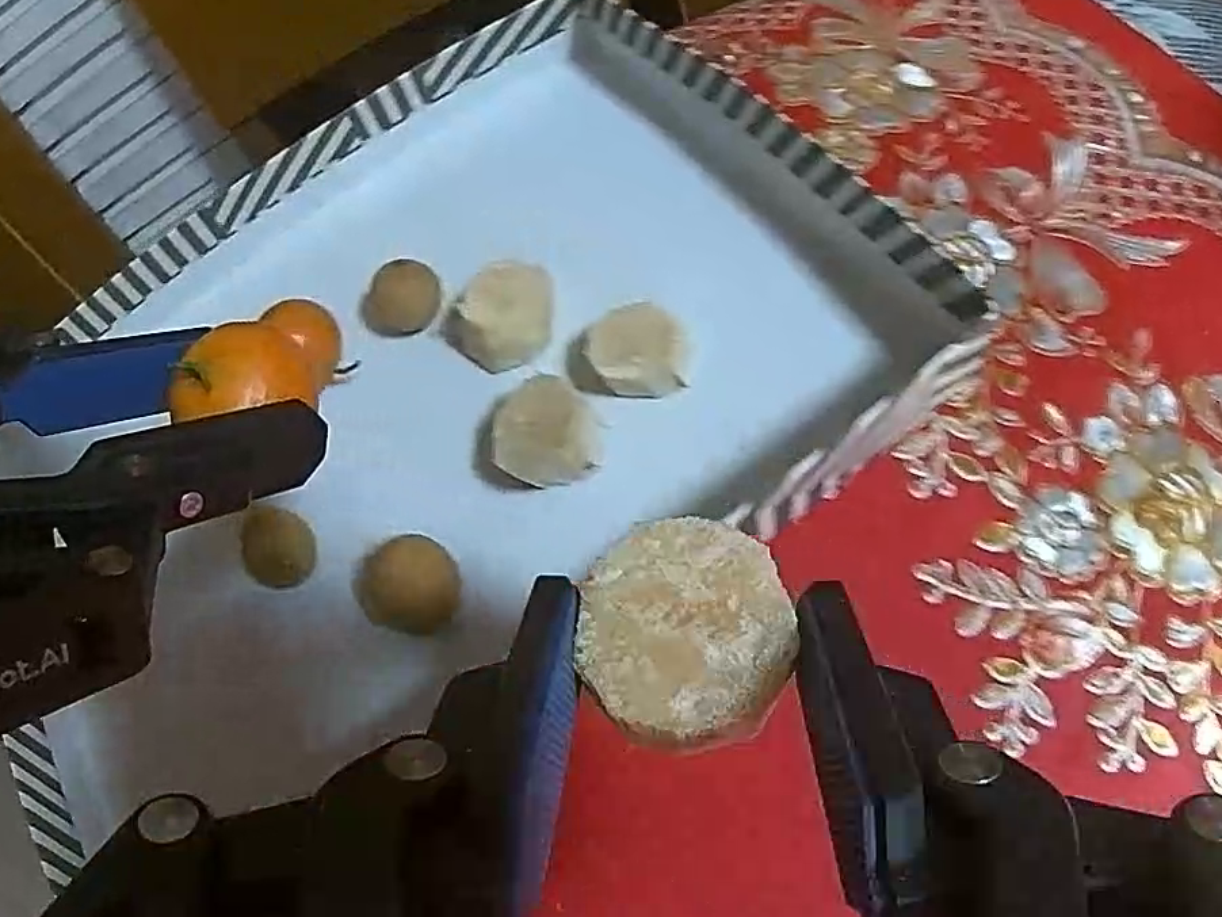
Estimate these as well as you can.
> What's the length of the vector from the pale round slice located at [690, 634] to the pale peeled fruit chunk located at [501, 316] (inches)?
6.5 inches
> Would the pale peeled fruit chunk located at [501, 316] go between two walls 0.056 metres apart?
yes
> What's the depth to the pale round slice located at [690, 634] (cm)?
11.3 centimetres
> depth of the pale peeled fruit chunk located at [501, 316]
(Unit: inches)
10.2 inches
